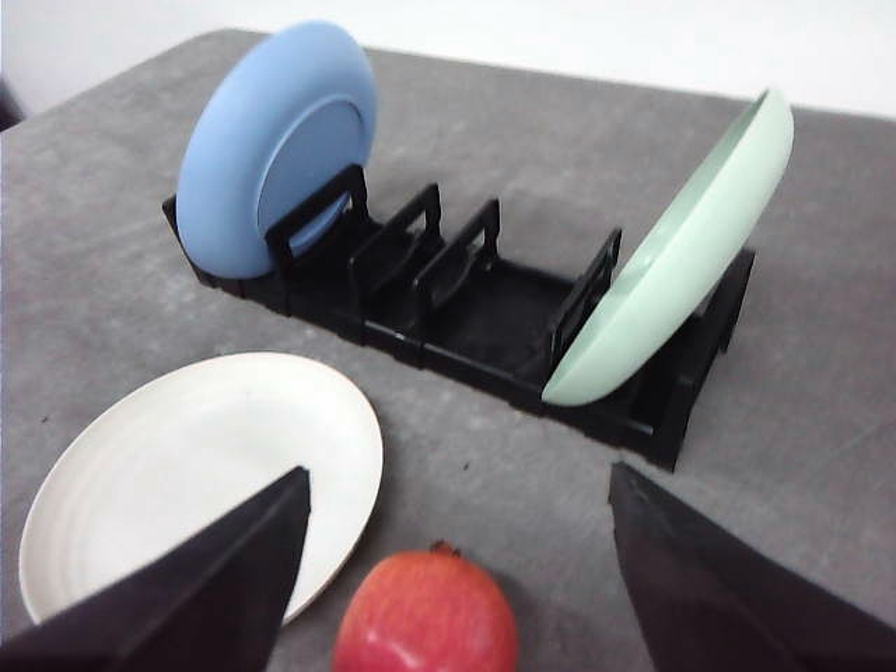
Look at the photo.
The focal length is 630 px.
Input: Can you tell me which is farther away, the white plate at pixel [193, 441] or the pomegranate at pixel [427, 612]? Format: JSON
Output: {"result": "white plate"}
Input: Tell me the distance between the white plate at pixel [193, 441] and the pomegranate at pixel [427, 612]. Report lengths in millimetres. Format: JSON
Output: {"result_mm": 232}
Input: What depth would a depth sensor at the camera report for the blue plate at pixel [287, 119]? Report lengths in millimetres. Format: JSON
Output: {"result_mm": 391}
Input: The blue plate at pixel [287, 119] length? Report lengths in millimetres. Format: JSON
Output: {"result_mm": 176}
